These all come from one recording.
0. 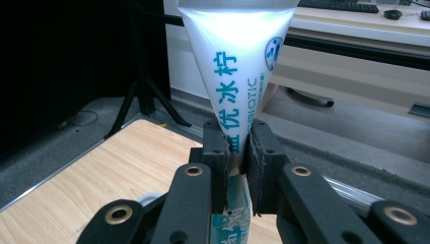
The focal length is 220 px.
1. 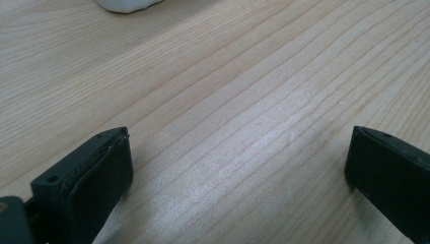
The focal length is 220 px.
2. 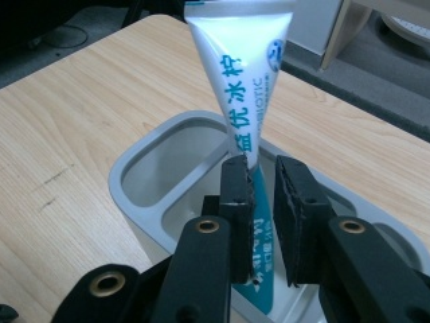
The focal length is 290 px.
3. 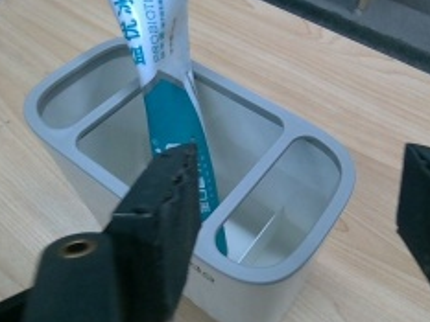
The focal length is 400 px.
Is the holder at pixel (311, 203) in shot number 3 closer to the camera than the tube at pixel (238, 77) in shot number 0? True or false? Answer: False.
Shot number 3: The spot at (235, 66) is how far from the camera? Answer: About 36.8 centimetres.
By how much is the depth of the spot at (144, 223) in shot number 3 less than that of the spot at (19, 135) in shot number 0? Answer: 121.5 centimetres.
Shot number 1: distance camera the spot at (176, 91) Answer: About 11.7 centimetres.
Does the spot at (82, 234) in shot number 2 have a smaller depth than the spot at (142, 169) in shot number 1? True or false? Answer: False.
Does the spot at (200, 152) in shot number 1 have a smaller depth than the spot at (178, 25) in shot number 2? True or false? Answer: True.
